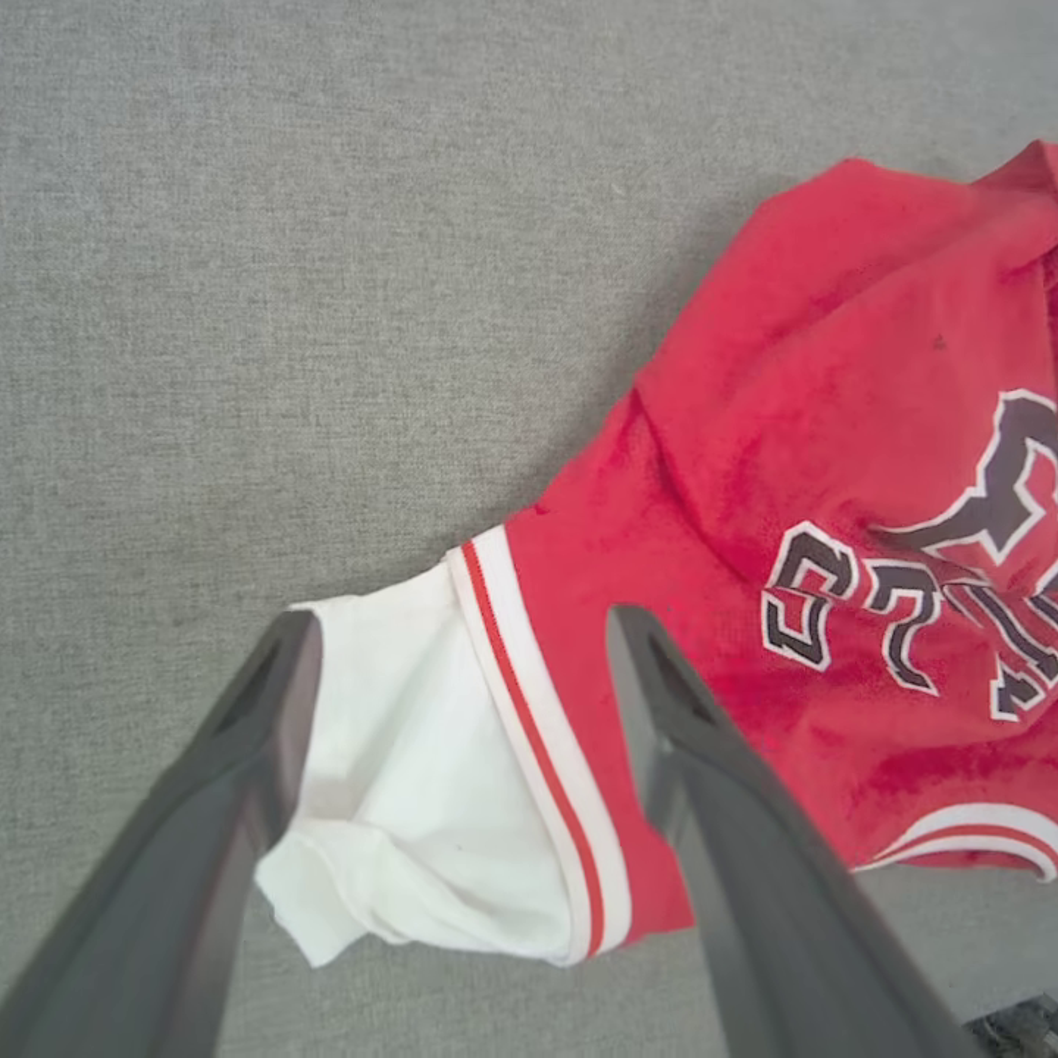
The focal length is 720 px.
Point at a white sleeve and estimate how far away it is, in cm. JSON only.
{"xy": [410, 857], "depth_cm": 18.0}
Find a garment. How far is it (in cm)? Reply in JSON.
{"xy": [920, 475], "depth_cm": 18.9}
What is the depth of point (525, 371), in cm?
22.3
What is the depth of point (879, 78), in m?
0.292
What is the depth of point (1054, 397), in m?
0.208
